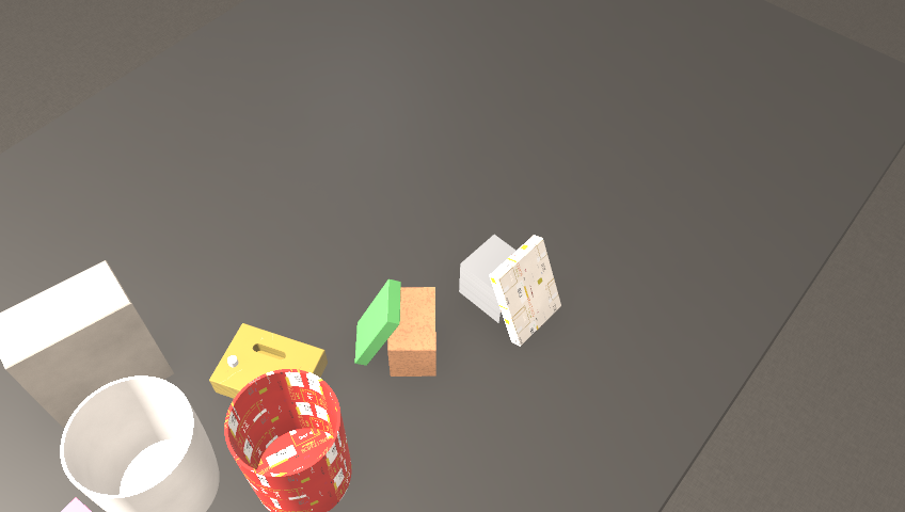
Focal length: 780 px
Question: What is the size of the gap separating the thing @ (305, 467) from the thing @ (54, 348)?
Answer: roughly 11 cm

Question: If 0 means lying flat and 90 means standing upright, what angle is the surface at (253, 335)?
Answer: roughly 0 degrees

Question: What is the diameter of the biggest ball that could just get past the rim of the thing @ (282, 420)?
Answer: roughly 8 cm

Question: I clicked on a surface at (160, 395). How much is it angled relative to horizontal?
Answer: roughly 89 degrees

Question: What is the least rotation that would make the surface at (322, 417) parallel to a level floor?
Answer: roughly 89 degrees

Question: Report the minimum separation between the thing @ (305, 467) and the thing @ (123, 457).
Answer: roughly 2 cm

